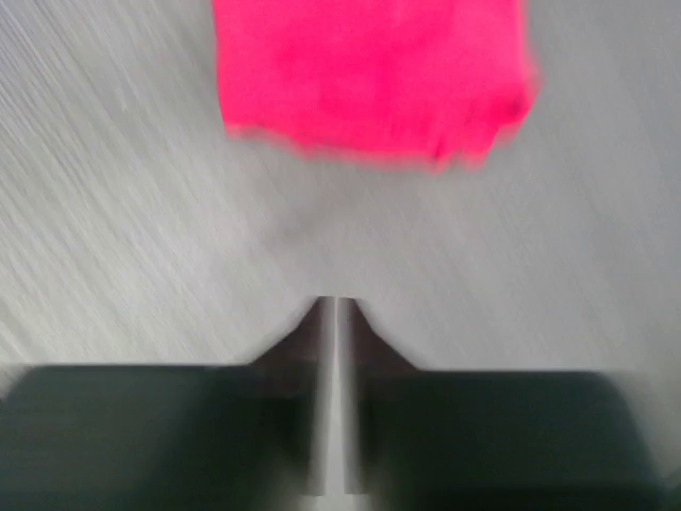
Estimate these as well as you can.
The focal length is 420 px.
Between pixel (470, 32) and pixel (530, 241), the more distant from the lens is pixel (530, 241).
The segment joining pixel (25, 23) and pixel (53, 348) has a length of 20.8 cm.
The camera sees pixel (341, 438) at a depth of 32.0 cm.
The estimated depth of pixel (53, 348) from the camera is 27.9 cm.
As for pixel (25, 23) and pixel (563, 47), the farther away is pixel (563, 47).
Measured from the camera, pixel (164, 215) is 28.2 cm away.
